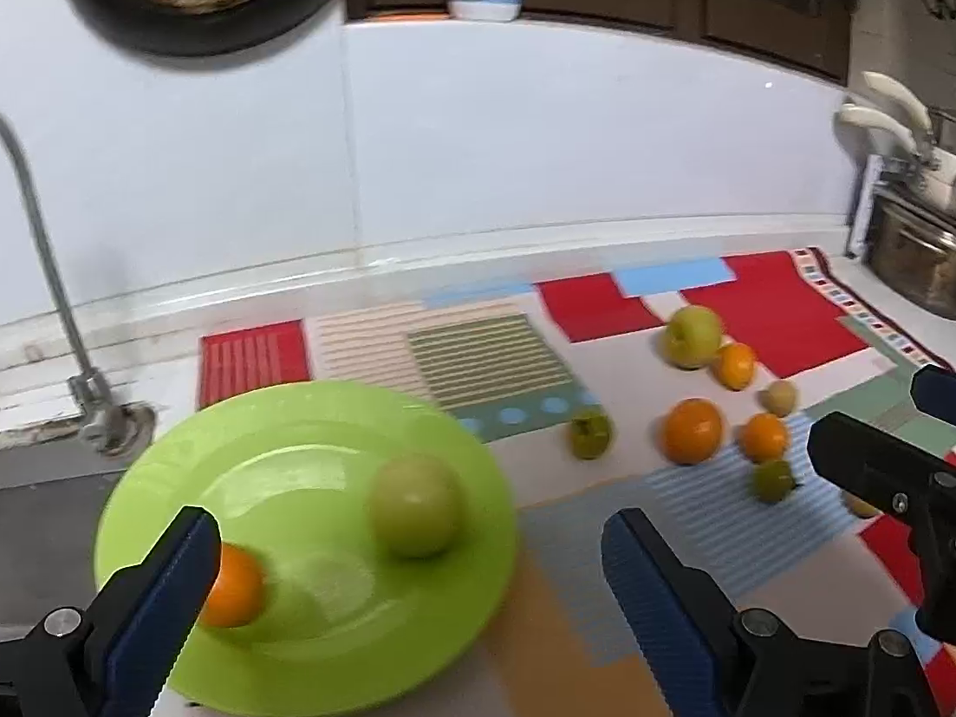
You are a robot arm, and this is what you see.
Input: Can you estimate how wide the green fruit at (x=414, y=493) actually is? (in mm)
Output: Looks like 46 millimetres.
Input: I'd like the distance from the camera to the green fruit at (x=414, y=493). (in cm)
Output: I'd estimate 24.0 centimetres.
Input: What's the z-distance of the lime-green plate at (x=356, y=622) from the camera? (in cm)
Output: 22.6 centimetres.
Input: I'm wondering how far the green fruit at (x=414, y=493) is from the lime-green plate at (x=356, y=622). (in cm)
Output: I get 6.7 centimetres.
